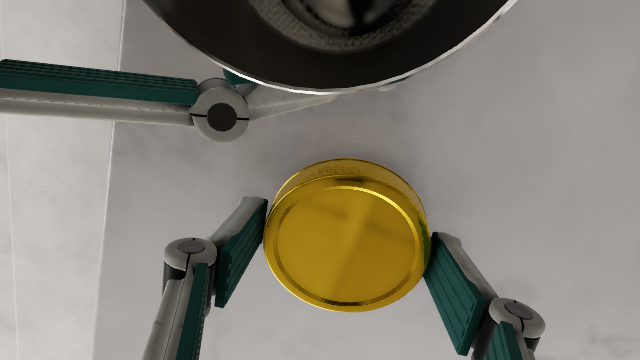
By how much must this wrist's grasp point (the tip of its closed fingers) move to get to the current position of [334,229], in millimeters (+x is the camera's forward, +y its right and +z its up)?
(-1, -5, 10)

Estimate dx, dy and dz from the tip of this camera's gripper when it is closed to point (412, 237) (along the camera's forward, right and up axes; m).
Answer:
(-0.003, 0.030, 0.007)

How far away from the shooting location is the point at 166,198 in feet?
0.757

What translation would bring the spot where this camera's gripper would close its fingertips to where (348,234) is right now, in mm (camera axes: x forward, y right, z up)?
(-1, 1, 8)

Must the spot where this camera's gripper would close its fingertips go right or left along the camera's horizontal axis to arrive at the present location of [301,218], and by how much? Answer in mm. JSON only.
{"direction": "left", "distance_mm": 21}

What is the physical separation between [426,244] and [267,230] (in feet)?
0.243

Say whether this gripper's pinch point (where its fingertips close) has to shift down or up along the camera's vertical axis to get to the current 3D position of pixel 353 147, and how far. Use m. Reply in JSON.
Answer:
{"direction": "up", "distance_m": 0.051}

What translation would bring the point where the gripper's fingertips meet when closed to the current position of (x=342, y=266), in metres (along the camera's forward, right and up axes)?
(0.008, -0.001, -0.009)

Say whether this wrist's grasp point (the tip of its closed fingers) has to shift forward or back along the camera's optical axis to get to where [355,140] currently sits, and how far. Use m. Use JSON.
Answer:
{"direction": "forward", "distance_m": 0.033}

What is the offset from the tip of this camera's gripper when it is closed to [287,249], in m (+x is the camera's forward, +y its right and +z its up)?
(0.007, -0.028, -0.001)

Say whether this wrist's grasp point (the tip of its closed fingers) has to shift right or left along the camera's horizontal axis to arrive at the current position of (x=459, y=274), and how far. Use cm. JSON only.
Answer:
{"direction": "right", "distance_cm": 4.3}

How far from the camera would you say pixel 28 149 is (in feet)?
4.261

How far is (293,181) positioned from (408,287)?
0.077 m

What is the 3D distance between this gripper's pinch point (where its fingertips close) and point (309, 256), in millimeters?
19

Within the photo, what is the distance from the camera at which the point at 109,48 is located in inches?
43.83

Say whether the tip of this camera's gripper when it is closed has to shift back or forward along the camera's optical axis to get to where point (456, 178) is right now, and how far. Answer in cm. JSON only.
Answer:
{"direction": "forward", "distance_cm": 3.7}

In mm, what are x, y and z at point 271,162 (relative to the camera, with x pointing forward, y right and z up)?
(213, -29, 10)

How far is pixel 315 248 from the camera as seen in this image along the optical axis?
174 millimetres

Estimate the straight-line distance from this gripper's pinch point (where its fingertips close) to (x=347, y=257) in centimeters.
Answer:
0.7

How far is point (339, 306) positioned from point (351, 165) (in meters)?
0.076
